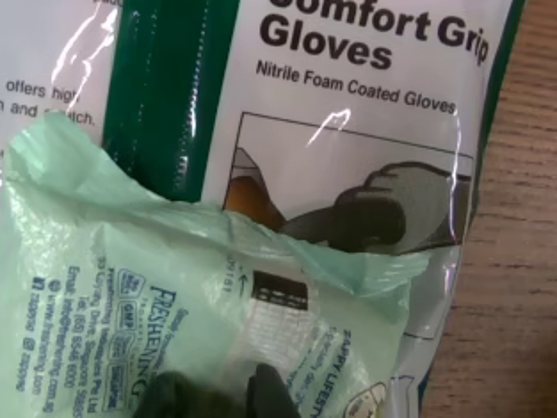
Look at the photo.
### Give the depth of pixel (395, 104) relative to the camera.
0.113 m

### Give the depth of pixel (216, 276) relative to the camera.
0.088 m

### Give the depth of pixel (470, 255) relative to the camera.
0.141 m

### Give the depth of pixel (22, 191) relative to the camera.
0.090 m

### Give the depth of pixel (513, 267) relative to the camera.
0.145 m

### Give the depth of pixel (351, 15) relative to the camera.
0.107 m

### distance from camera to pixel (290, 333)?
0.093 m

